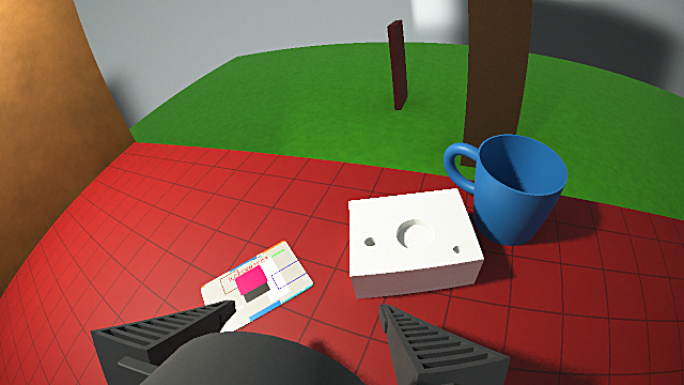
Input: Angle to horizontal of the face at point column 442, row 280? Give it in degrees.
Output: 90
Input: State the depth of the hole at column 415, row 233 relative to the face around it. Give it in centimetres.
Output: 0.6
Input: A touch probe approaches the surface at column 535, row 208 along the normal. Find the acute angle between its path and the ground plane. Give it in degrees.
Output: 3
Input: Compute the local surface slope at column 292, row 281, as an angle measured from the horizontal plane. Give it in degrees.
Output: 0
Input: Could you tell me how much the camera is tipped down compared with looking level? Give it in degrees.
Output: 42
